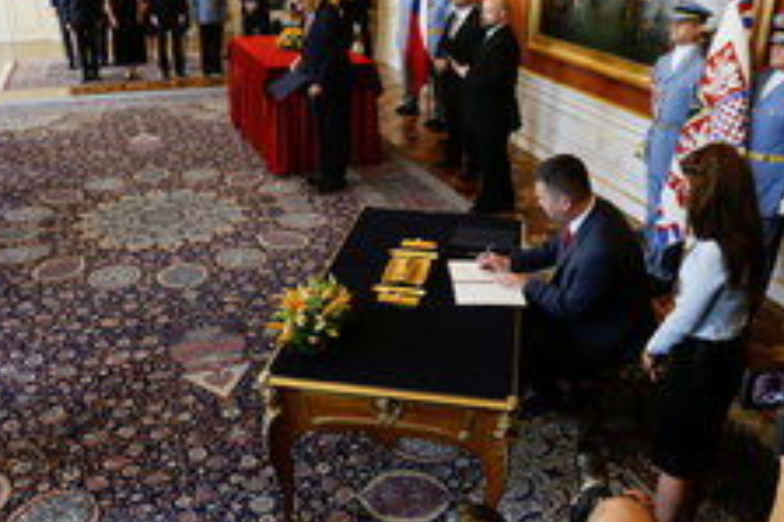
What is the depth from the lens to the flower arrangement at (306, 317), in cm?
247.3
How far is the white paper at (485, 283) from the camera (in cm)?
289.5
